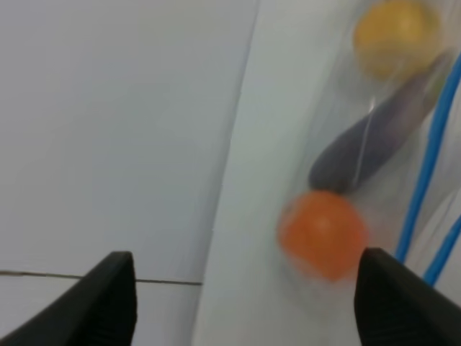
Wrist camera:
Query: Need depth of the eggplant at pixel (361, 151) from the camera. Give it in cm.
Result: About 43.9 centimeters.
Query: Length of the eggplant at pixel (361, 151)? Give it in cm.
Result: About 16.2 centimeters.
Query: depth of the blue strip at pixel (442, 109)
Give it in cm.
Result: About 38.2 centimeters.
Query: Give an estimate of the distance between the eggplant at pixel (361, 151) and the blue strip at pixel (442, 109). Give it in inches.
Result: About 3.3 inches.
